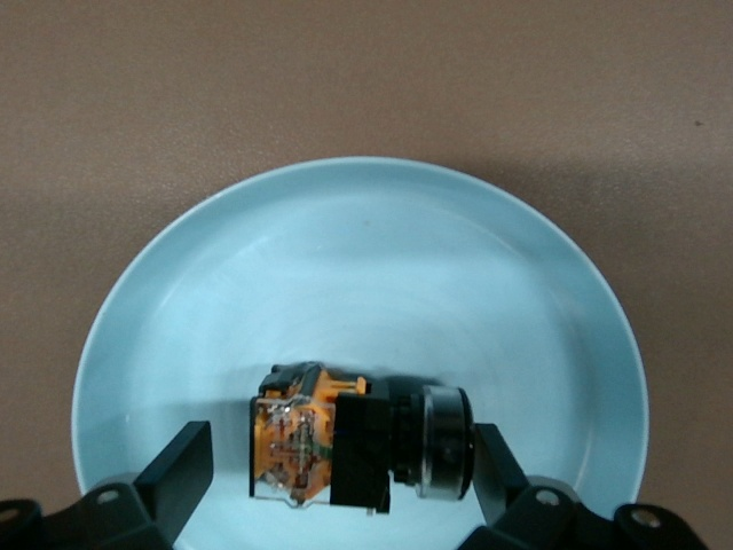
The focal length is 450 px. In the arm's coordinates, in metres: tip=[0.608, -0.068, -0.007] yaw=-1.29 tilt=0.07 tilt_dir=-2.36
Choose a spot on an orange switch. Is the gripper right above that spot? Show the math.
Orange switch: pixel (309, 441)
Spot straight below the gripper: (342, 447)
Offset right in the picture ≈ -0.008 m
Offset up in the picture ≈ 0.019 m
Picture right, in the arm's axes = (cos(yaw), sin(yaw)) = (cos(-1.29), sin(-1.29)) = (0.277, -0.961)
Picture up, in the arm's axes = (-sin(yaw), cos(yaw)) = (0.961, 0.277)
Move = offset right × picture right + offset up × picture up = -0.008 × (0.277, -0.961) + 0.019 × (0.961, 0.277) = (0.016, 0.013) m
Goal = tip + move = (0.608, -0.068) + (0.016, 0.013) = (0.624, -0.055) m
Length of the move = √(0.016² + 0.013²) = 0.021 m
Lined up (within 0.02 m)? 0.021 ≥ 0.02, so no
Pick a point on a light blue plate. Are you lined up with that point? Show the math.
Light blue plate: pixel (378, 252)
Spot straight below the gripper: (342, 447)
Offset right in the picture ≈ 0.014 m
Offset up in the picture ≈ 0.073 m
Picture right, in the arm's axes = (cos(yaw), sin(yaw)) = (cos(-1.29), sin(-1.29)) = (0.277, -0.961)
Picture up, in the arm's axes = (-sin(yaw), cos(yaw)) = (0.961, 0.277)
Move = offset right × picture right + offset up × picture up = 0.014 × (0.277, -0.961) + 0.073 × (0.961, 0.277) = (0.074, 0.007) m
Goal = tip + move = (0.608, -0.068) + (0.074, 0.007) = (0.682, -0.061) m
Length of the move = √(0.074² + 0.007²) = 0.074 m
Lined up (within 0.02 m)? 0.074 ≥ 0.02, so no
